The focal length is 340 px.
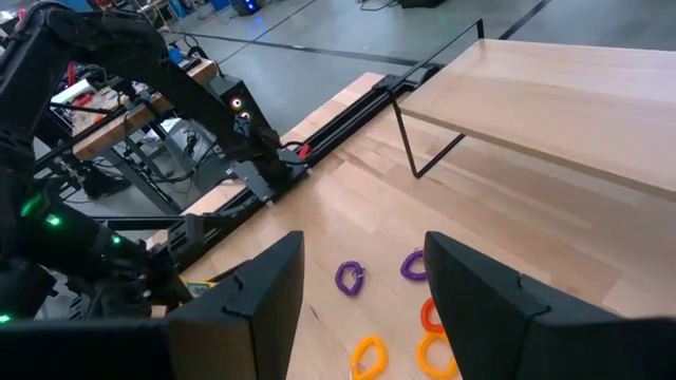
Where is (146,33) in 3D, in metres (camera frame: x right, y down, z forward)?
(-0.243, -0.198, 0.436)

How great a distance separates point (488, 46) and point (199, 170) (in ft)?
7.786

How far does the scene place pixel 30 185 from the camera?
28.5 cm

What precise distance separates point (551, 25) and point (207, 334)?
2.994 meters

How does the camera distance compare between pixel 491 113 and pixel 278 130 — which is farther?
pixel 278 130

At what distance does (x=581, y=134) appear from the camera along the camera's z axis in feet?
1.130

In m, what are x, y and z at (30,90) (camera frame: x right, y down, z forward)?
(-0.301, -0.096, 0.336)

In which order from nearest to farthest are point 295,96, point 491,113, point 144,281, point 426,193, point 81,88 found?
point 144,281
point 491,113
point 426,193
point 81,88
point 295,96

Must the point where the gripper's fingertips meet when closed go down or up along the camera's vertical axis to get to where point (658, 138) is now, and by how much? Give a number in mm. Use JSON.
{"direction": "up", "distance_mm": 63}

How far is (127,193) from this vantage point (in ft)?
8.192

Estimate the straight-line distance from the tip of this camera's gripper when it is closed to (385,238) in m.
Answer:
0.440

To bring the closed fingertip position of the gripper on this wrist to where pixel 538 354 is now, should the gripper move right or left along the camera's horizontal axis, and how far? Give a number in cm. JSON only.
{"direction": "right", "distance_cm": 2.3}

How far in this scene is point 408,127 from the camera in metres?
0.712

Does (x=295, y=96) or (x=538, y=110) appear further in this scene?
(x=295, y=96)

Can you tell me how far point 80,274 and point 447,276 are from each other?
35.2 centimetres

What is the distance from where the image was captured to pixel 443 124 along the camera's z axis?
17.63 inches

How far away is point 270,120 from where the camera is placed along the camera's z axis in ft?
9.827

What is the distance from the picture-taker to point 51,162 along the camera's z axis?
63.52 inches

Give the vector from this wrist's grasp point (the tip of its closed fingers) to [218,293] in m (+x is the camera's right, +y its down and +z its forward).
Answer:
(-0.033, 0.002, -0.043)

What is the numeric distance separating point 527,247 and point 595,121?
173 millimetres

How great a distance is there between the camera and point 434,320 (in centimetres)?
42.0

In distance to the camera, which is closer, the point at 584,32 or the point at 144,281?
the point at 144,281

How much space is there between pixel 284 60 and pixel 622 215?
389.1cm

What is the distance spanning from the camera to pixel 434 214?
1.753 feet

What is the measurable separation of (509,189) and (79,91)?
2.333 metres

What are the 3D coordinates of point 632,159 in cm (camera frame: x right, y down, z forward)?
(26.4, -2.5, 30.3)

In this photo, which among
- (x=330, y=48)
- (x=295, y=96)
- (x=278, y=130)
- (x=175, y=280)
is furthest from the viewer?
(x=330, y=48)
